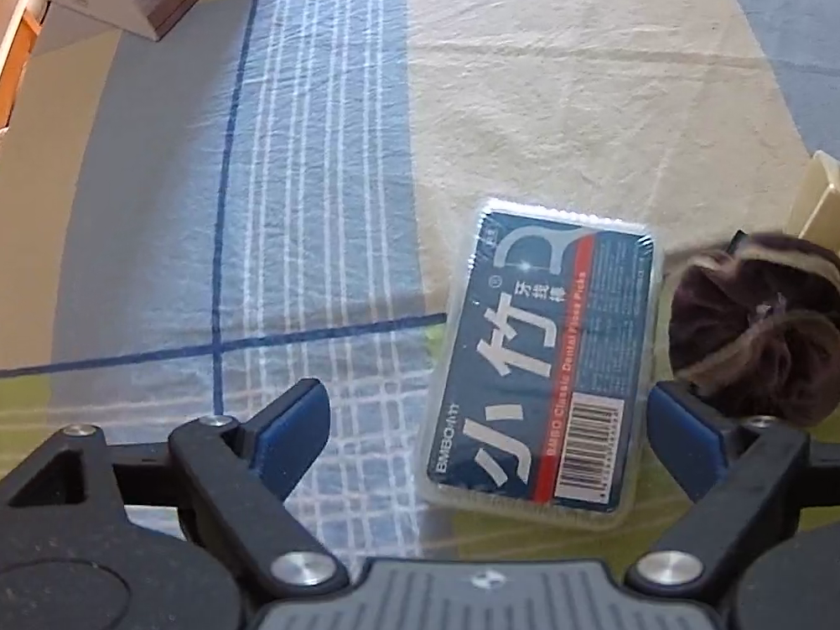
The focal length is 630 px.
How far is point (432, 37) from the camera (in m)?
0.239
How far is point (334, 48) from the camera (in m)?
0.240
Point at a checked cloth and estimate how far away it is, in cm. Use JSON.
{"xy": [583, 57], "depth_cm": 23.0}
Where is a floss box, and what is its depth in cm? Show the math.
Pixel: (542, 375)
Endpoints: (519, 515), (568, 212)
Apparent span = √((568 - 519)² + (515 - 212)²) = 307 px
Real span ≈ 8.0 cm
Distance = focal length · real span / apparent span = 630 · 8.0 / 307 = 16.4 cm
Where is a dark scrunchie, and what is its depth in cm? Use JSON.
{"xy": [760, 341], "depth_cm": 13.8}
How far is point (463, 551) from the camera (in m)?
0.159
